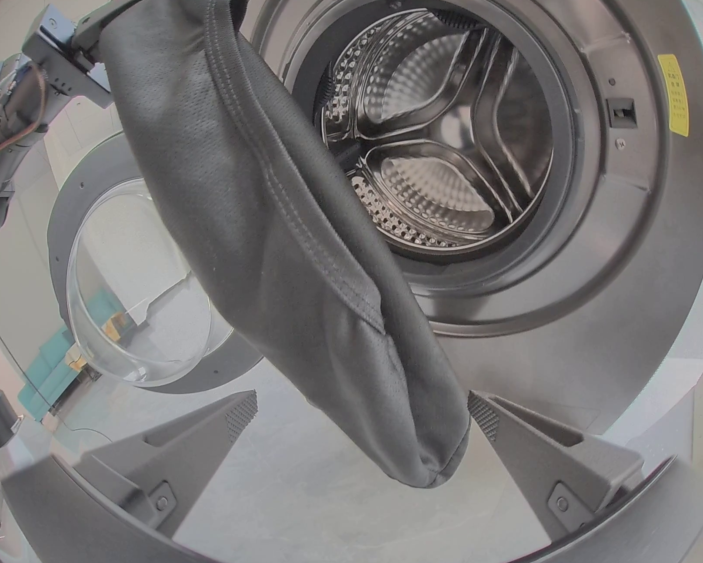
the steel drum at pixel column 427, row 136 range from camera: 40.7 cm
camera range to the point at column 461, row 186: 44.6 cm
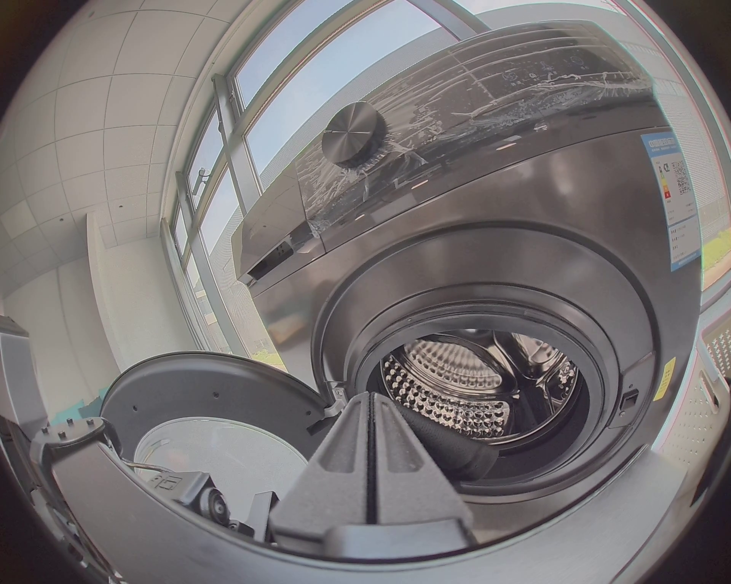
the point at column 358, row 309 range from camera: 22.3 cm
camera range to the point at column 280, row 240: 23.0 cm
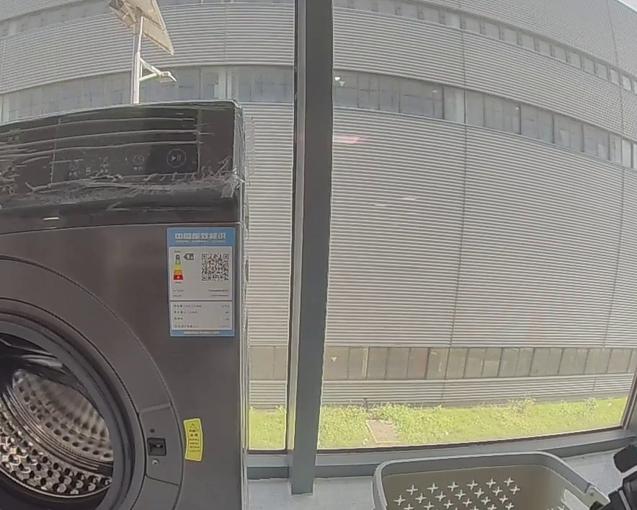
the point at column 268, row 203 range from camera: 100.6 cm
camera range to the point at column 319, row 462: 104.1 cm
